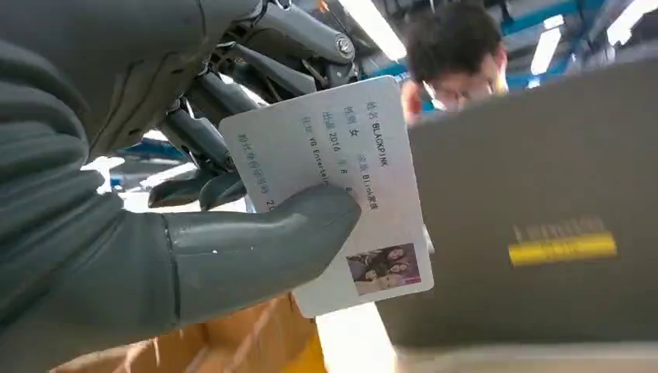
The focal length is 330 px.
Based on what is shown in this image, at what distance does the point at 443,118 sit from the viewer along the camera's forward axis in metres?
0.242

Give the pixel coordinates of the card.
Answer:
[382, 188]
